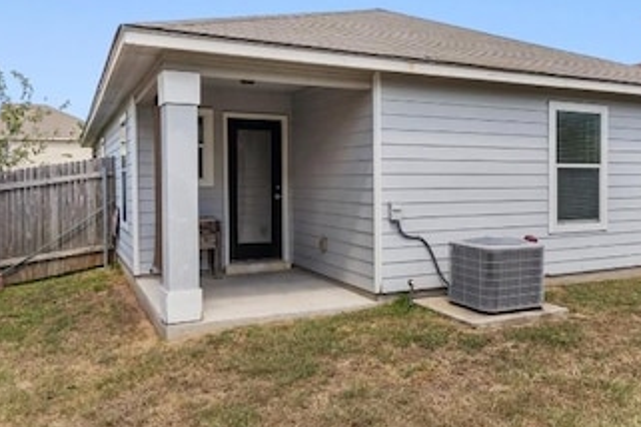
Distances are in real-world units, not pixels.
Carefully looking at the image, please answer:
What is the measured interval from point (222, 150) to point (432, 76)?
3317 millimetres

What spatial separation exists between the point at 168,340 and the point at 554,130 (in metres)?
4.93

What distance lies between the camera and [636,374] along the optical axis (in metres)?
4.21

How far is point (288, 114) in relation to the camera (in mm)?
8578

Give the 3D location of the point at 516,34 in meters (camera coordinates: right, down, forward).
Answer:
(3.99, -3.64, 11.66)

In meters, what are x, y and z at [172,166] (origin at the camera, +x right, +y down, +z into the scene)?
(-1.27, -0.43, 5.57)

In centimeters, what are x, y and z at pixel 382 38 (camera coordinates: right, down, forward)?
(74, -207, 698)

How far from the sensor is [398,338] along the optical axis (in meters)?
5.25

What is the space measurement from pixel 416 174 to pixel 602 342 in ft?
8.24

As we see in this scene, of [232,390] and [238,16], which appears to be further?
[238,16]

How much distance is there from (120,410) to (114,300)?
3597 mm

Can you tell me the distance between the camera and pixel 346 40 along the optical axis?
251 inches

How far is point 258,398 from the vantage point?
417 cm

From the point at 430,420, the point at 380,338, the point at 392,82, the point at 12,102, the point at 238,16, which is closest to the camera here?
the point at 430,420

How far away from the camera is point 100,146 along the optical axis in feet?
48.4

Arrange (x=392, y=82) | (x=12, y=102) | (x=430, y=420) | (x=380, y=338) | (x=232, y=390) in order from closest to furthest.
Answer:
(x=430, y=420), (x=232, y=390), (x=380, y=338), (x=392, y=82), (x=12, y=102)

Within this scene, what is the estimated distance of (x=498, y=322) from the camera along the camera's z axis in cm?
557

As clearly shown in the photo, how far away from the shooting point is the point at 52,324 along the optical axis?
6.74 metres

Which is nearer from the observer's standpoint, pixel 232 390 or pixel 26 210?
pixel 232 390

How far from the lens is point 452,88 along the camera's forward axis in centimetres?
654

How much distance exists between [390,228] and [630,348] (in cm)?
259

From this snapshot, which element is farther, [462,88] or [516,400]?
[462,88]

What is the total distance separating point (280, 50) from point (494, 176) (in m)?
2.88
